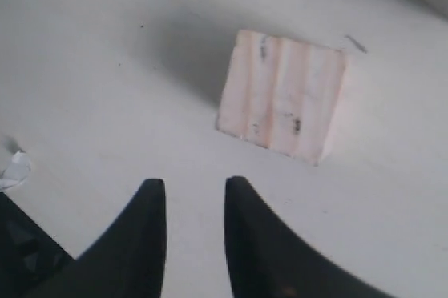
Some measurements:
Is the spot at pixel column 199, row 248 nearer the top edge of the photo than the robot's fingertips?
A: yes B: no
B: no
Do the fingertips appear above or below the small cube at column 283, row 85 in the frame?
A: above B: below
B: below
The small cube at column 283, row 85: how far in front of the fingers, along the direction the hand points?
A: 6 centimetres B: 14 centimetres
A: 6 centimetres
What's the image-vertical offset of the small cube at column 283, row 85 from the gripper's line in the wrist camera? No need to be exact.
2 centimetres up.
